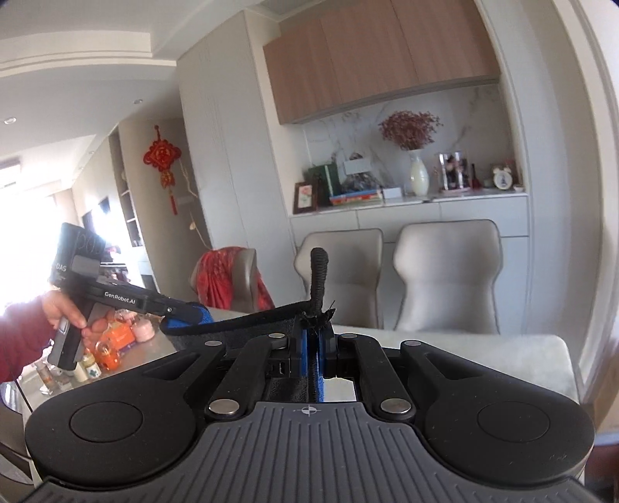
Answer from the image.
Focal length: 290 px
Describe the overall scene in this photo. A black gripper in the foreground is at a pale table in a bright home dining area, with a dark item with blue parts at its jaws. On the left, a hand holds another black gripper device, with small bottles and containers nearby. Behind the table are pale chairs, one draped with something red, and a white cabinet with a vase of dried reddish flowers on its counter.
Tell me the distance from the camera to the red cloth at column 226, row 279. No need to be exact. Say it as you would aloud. One hundred thirty-six centimetres
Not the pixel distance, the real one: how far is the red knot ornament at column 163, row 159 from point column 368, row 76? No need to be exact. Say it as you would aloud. Two hundred forty centimetres
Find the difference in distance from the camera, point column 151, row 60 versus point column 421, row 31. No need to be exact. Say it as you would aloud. Forty-nine centimetres
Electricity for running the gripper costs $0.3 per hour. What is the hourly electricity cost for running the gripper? It costs $0.3 per hour.
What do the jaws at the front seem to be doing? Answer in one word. Gripping
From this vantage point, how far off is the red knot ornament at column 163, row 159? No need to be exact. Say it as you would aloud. Two hundred seventy-one centimetres
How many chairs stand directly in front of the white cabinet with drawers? There are two chairs in front of the cabinet.
